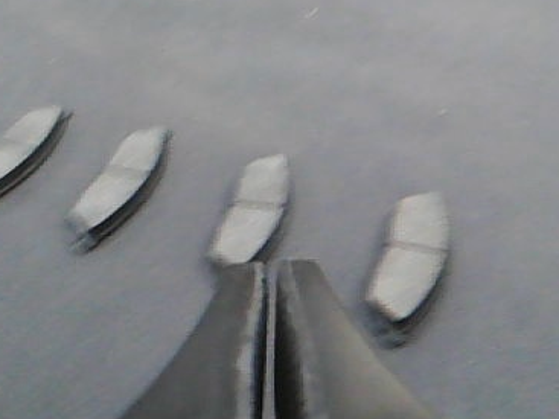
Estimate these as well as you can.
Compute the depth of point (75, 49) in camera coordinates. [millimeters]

650 mm or so.

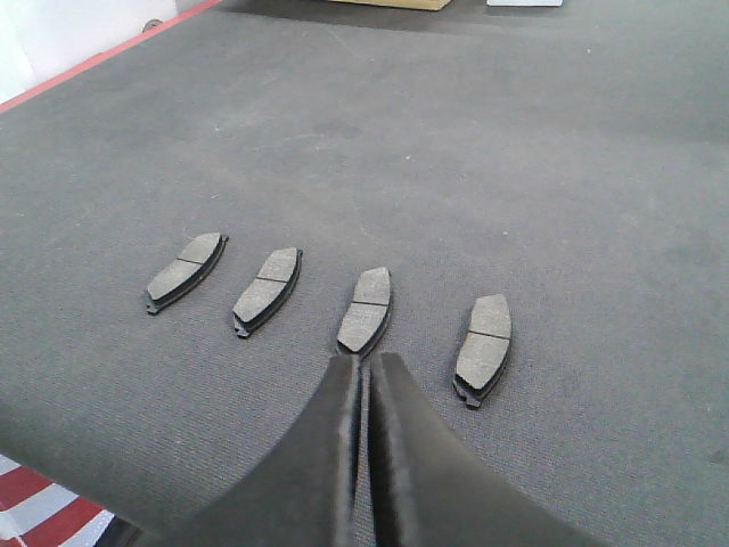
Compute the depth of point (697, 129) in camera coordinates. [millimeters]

696 mm or so.

